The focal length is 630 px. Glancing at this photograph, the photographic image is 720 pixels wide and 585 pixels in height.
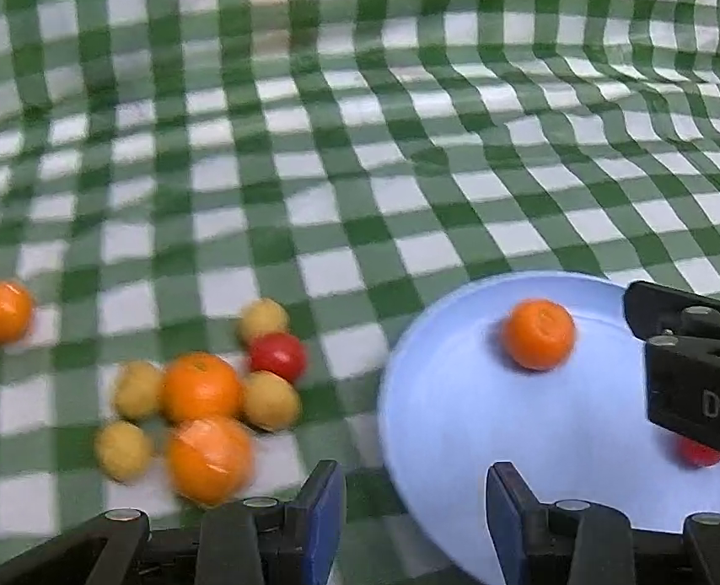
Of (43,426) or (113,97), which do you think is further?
(113,97)

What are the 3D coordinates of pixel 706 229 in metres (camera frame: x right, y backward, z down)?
(0.254, -0.412, -0.049)

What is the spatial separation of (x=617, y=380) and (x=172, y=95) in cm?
42.1

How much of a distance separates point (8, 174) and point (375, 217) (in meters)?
0.294

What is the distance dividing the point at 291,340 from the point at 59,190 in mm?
238

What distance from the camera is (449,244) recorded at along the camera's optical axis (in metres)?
0.383

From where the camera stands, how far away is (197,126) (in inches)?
18.51

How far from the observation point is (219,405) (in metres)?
0.278

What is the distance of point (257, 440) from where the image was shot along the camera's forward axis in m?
0.286

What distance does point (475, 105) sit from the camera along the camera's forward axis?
50.1cm

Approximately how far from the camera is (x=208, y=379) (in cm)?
28.1

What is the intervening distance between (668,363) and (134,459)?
0.221 m

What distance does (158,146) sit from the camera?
454 millimetres

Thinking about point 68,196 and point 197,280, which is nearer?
point 197,280

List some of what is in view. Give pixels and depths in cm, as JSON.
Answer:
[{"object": "lone orange", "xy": [2, 312], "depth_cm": 30.4}, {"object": "blue plate", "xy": [572, 428], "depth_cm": 28.9}]

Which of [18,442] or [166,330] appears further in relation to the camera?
[166,330]

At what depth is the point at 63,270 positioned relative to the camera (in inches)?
14.05

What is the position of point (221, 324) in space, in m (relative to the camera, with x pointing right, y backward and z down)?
(-0.076, -0.339, 0.017)
